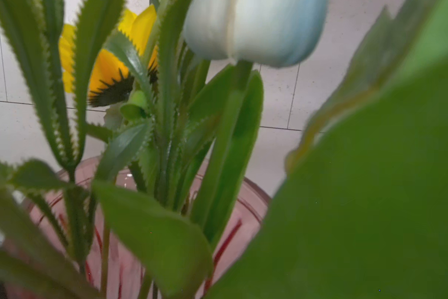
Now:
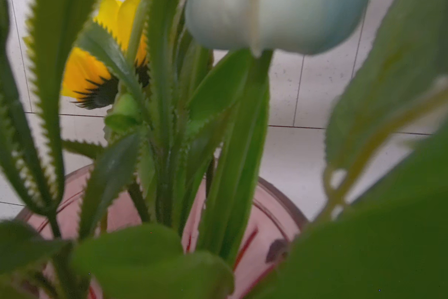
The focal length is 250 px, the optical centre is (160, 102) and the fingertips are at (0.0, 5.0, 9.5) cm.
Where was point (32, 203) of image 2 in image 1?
[58, 157]
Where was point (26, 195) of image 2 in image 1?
[56, 148]
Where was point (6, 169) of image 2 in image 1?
[44, 126]
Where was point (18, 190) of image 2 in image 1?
[50, 144]
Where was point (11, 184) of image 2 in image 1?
[46, 139]
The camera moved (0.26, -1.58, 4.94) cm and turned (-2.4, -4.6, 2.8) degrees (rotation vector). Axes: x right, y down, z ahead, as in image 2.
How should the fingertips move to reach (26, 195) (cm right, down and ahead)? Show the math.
Match in image 1: (56, 148)
Lens distortion: small
Corrected for the turn = (56, 148) rotated by (2.4, 4.6, -2.8) degrees = (81, 140)
Shift in x = 81 - 26 = 55 px
Pixels from centre = 81 - 160 = -79 px
Depth = (focal length × move right - pixels from centre × move ahead) / shift = (250 × 0.26 - (-79) × 4.94) / 55 = (65 - (-390.26)) / 55 = 455.26 / 55 = 8.3 cm
Right of the camera ≈ -4.4 cm
Down from the camera ≈ 2.9 cm
From the fingertips = (right, down, depth) - fingertips = (-4.4, 2.9, 8.3) - (0.0, 5.0, 9.5) = (-4.4, -2.1, -1.2) cm
Is that point where the fingertips would close? no
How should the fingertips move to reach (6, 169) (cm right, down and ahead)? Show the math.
Match in image 1: (44, 126)
Lens distortion: small
Corrected for the turn = (44, 126) rotated by (2.4, 4.6, -2.8) degrees = (69, 120)
Shift in x = 69 - 6 = 63 px
Pixels from centre = 69 - 160 = -91 px
Depth = (focal length × move right - pixels from centre × move ahead) / shift = (250 × 0.26 - (-91) × 4.94) / 63 = (65 - (-449.54)) / 63 = 514.54 / 63 = 8.2 cm
Right of the camera ≈ -5.0 cm
Down from the camera ≈ 2.0 cm
From the fingertips = (right, down, depth) - fingertips = (-5.0, 2.0, 8.2) - (0.0, 5.0, 9.5) = (-5.0, -3.0, -1.3) cm
Is that point where the fingertips would close? no
